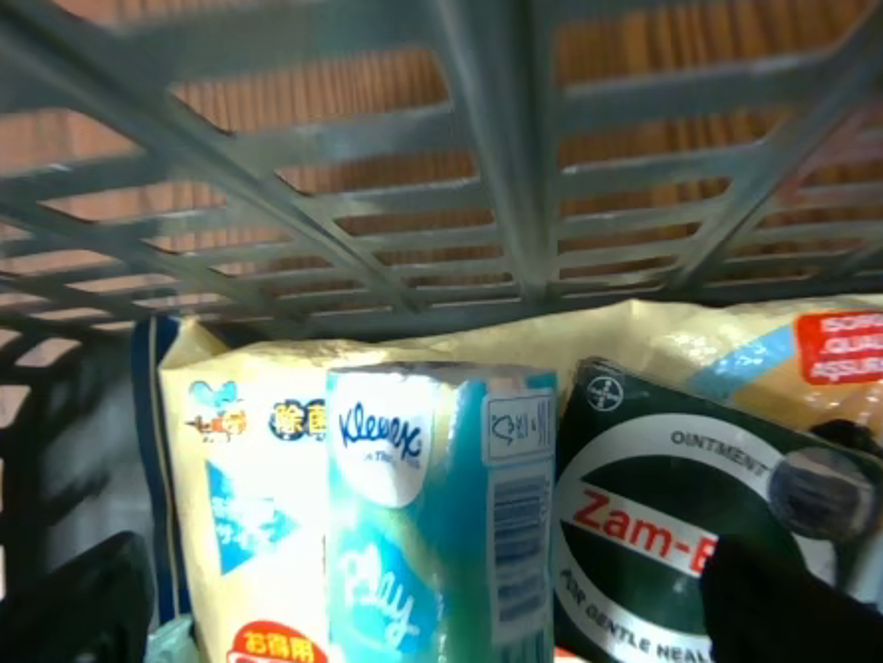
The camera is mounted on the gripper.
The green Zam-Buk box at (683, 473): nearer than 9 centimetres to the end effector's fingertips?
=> yes
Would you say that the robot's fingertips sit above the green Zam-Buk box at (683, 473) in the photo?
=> no
